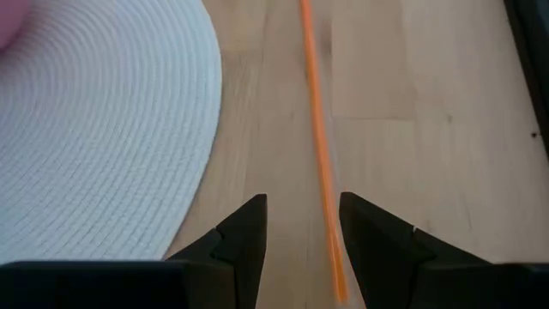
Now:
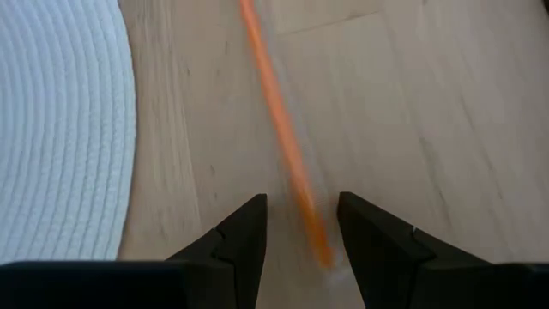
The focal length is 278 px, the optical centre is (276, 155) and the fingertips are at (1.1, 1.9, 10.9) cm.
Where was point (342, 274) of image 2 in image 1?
out of view
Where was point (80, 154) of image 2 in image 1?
[162, 165]
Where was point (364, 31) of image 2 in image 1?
[399, 130]
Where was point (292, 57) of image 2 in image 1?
[340, 136]
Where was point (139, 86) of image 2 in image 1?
[219, 127]
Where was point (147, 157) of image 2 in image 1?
[210, 180]
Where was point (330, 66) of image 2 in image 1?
[368, 149]
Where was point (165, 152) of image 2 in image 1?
[225, 180]
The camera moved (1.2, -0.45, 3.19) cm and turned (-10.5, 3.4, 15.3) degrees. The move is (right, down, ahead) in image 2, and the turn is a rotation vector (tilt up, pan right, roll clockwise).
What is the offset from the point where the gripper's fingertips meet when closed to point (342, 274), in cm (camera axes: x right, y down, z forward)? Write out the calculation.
In image 1: out of view, so can't triangulate
Depth ≈ 10.5 cm
Right of the camera = (x − centre x) × depth / focal length = (342 − 276) × 10.5 / 278 = 2.5 cm
Down from the camera = (y − centre y) × depth / focal length = (274 − 155) × 10.5 / 278 = 4.5 cm
From the fingertips = (right, down, depth) − fingertips = (2.5, 4.5, 10.5) − (1.1, 1.9, 10.9) = (1.4, 2.6, -0.4) cm
Between the fingers? no
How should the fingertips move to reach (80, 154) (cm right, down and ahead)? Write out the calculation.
In image 1: (162, 165)
Lens distortion: small
With the camera's turn undone = (162, 165) rotated by (10.5, -3.4, -15.3) degrees = (142, 147)
Parallax in x = 142 − 80 = 62 px
Pixels from centre = 142 − 276 = -134 px
Depth = (focal length × move right − pixels from centre × move ahead) / parallax = (278 × 1.2 − (-134) × 3.19) / 62 = (333.6 − (-427.46)) / 62 = 761.06 / 62 = 12.3 cm
Right of the camera = (x − centre x) × depth / focal length = (80 − 276) × 12.3 / 278 = -8.7 cm
Down from the camera = (y − centre y) × depth / focal length = (154 − 155) × 12.3 / 278 = 0.0 cm
From the fingertips = (right, down, depth) − fingertips = (-8.7, 0.0, 12.3) − (1.1, 1.9, 10.9) = (-9.8, -1.9, 1.4) cm
Between the fingers? no
